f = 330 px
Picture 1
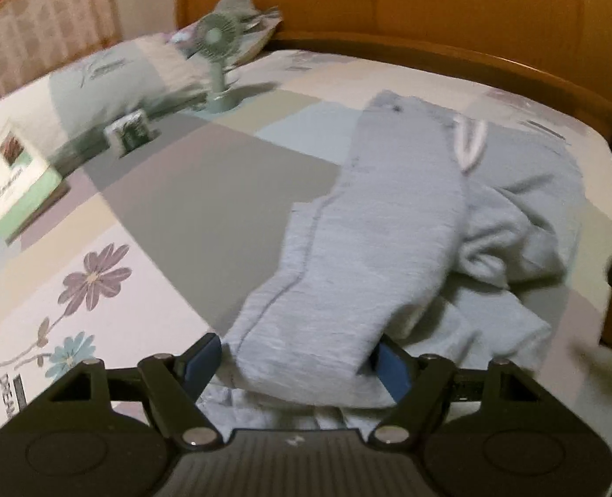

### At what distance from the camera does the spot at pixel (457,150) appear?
13.4 in.

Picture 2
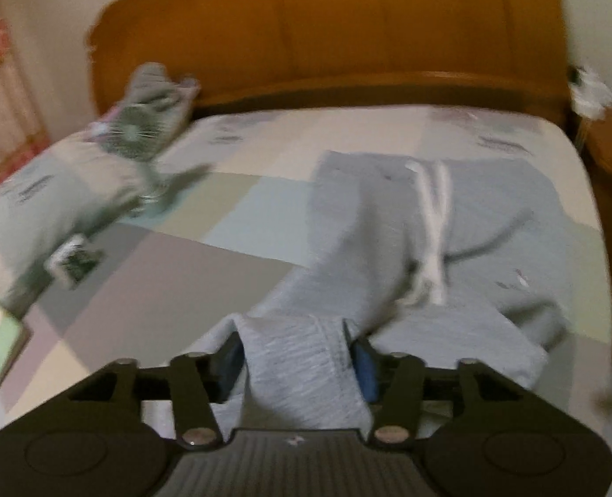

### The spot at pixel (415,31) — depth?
21.2 in.

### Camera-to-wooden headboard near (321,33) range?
25.2 in.

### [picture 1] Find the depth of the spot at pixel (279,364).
4.8 in.

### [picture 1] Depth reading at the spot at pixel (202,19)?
19.6 in.

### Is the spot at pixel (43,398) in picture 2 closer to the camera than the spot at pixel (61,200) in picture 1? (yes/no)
Yes.

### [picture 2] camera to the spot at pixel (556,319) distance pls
7.3 in.

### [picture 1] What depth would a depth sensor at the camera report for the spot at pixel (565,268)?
9.3 in.

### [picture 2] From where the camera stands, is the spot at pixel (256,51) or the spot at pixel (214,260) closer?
The spot at pixel (214,260).

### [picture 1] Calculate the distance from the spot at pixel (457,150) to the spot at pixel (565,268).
7.1 in.

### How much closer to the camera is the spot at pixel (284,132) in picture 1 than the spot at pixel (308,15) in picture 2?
5.4 in.

